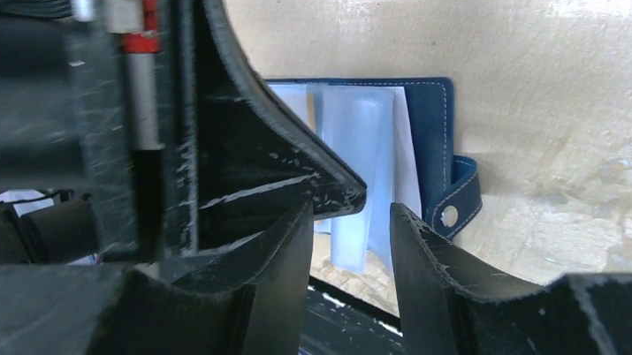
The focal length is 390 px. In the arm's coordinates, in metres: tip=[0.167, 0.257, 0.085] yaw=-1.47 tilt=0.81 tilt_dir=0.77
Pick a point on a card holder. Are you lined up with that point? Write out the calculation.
Card holder: pixel (447, 169)
Spot straight below the gripper: (418, 177)
Gap right in the image: about 0.015 m
Gap up in the image: about 0.005 m
Image right, in the arm's axes = (cos(yaw), sin(yaw)) = (cos(-1.47), sin(-1.47)) = (0.101, -0.995)
Image up, in the arm's axes = (-sin(yaw), cos(yaw)) = (0.995, 0.101)
Move = gap right * image right + gap up * image up = 0.015 * (0.101, -0.995) + 0.005 * (0.995, 0.101) = (0.006, -0.014) m
Goal = tip + move = (0.167, 0.257) + (0.006, -0.014) = (0.173, 0.243) m
Distance to move = sqrt(0.006^2 + (-0.014)^2) = 0.015 m
Lined up (within 0.02 m)? 0.015 < 0.02, so yes
